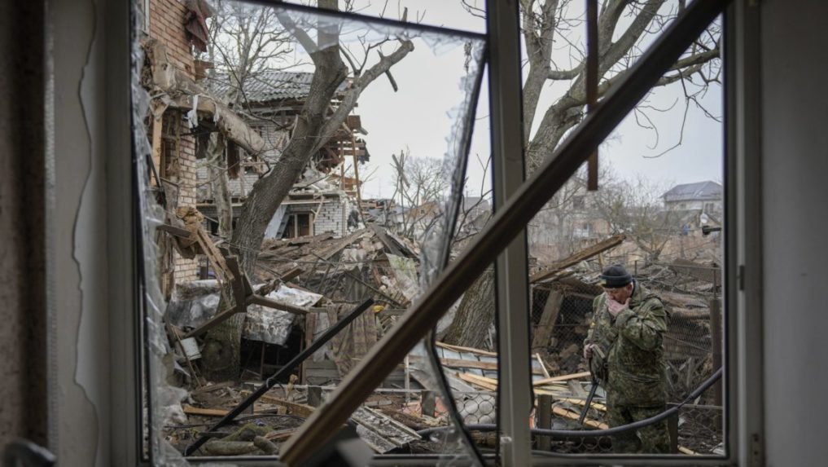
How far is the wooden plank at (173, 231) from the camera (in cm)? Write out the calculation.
Endpoints: (156, 226), (190, 235)
Actual span ≈ 26.8 cm
Span in the image = √((190 - 156)² + (235 - 226)²) = 35 px
Focal length ≈ 490 px
Depth = focal length × actual span / span in the image = 490 × 26.8 / 35 = 375.2 cm
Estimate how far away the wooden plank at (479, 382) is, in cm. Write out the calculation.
Endpoints: (458, 376), (497, 385)
Actual span ≈ 34.9 cm
Span in the image = √((497 - 458)² + (385 - 376)²) = 40 px
Depth = focal length × actual span / span in the image = 490 × 34.9 / 40 = 427.5 cm
